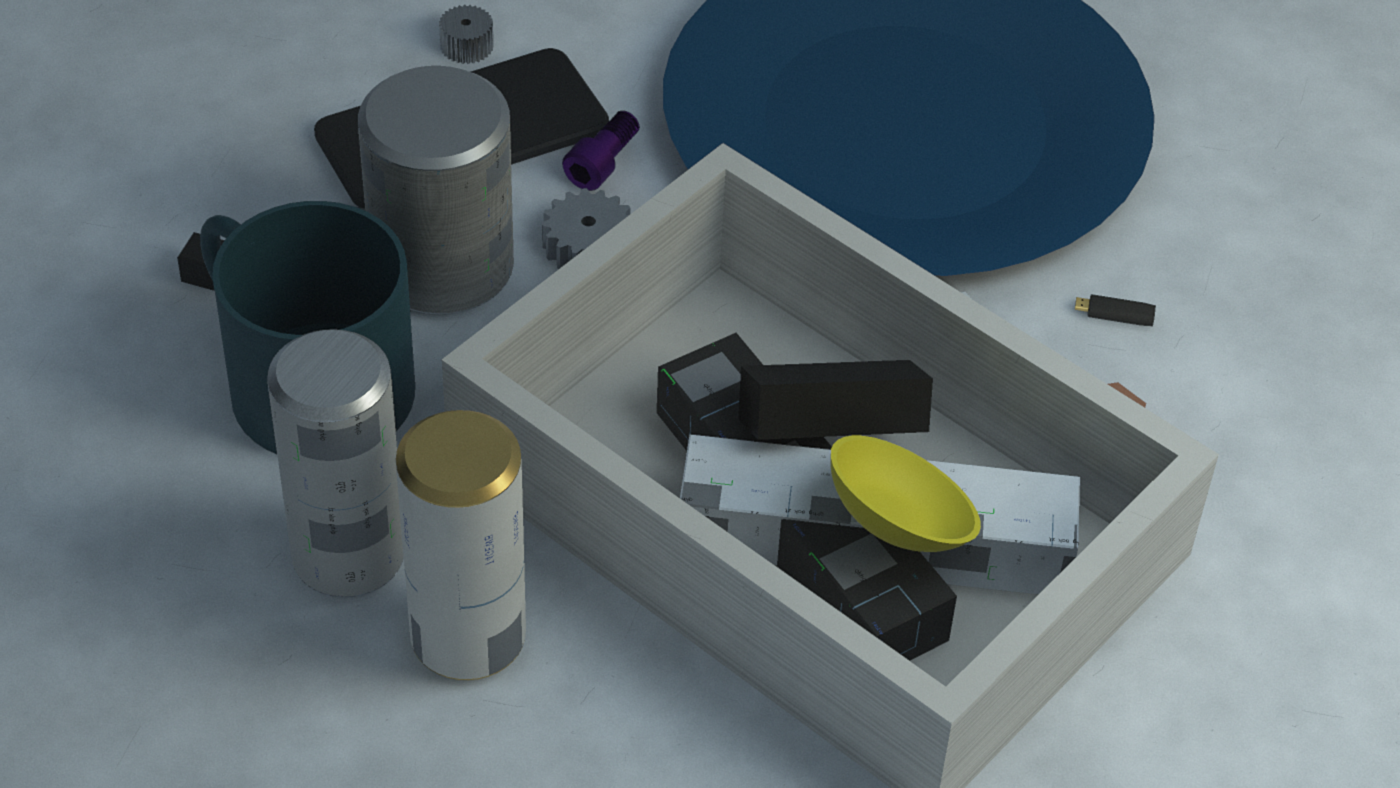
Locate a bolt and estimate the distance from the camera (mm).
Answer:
(599, 152), 1404 mm

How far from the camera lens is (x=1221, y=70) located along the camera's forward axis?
1.498 meters

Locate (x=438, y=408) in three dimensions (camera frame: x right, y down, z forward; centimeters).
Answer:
(-12.9, 0.7, 131.3)

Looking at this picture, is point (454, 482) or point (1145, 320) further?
point (1145, 320)

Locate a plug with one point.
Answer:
(1117, 310)

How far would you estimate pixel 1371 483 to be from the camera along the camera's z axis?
1.302 metres

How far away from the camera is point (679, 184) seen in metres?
1.316

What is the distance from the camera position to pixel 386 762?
46.31 inches

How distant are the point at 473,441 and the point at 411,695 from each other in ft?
0.468

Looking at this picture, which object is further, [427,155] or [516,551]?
[427,155]

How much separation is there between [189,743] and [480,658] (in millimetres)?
134

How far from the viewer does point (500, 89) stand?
145.5 cm

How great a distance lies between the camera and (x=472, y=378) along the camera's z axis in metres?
1.227

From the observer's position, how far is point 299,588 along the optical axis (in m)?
1.238

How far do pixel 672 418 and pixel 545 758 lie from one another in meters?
0.197

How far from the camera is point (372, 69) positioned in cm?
147.5

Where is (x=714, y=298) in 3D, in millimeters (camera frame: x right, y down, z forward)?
(7, -49, 1365)

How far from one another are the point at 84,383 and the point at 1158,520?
1.738 feet

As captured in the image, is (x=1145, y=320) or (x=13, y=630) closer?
(x=13, y=630)
